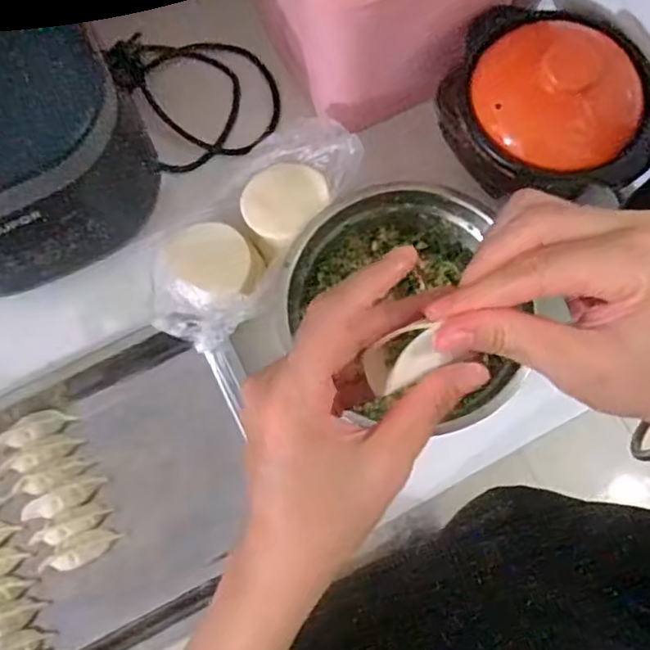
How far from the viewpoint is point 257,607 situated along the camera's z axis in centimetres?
27.3

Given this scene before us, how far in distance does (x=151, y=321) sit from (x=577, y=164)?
1.285 ft

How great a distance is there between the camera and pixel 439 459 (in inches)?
24.73

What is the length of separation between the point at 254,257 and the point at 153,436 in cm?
19.7

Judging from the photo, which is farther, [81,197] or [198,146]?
[198,146]

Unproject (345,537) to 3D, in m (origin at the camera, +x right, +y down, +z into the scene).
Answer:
(0.009, 0.090, 0.278)

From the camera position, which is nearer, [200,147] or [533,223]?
[533,223]

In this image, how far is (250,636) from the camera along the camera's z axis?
27.3 centimetres

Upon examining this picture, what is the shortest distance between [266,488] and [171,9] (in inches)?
23.16

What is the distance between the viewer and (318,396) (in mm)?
256

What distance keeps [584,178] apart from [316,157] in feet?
0.779

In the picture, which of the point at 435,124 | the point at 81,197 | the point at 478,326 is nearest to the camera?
the point at 478,326

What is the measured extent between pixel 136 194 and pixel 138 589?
0.369 metres

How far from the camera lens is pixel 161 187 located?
644mm

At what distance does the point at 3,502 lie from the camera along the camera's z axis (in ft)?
1.989

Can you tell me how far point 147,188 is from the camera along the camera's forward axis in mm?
634

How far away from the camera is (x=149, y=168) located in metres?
0.638

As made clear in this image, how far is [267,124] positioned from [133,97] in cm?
13.8

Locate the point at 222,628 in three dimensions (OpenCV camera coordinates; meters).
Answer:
(-0.044, 0.130, 0.280)

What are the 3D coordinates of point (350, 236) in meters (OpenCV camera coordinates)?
(0.025, -0.084, 0.622)

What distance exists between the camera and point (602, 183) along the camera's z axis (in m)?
0.558

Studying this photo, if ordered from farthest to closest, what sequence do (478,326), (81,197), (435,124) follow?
(435,124) > (81,197) > (478,326)

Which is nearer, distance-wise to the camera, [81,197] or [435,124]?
[81,197]
